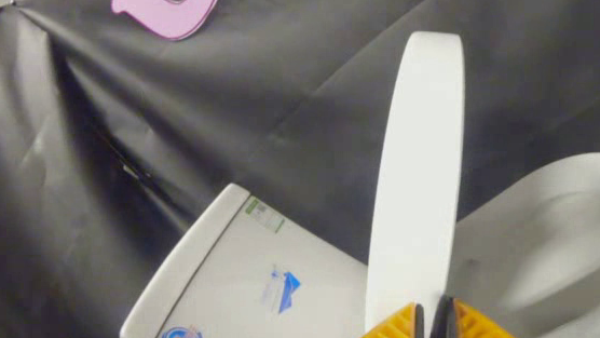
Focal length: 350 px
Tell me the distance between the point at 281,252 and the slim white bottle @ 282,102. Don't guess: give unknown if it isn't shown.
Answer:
unknown
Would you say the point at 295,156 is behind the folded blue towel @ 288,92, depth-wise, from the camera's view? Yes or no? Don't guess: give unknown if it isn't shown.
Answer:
unknown
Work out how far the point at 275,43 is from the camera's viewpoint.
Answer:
71.4 cm
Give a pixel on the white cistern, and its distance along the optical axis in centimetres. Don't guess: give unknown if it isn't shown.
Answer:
248,300, 43.1 cm
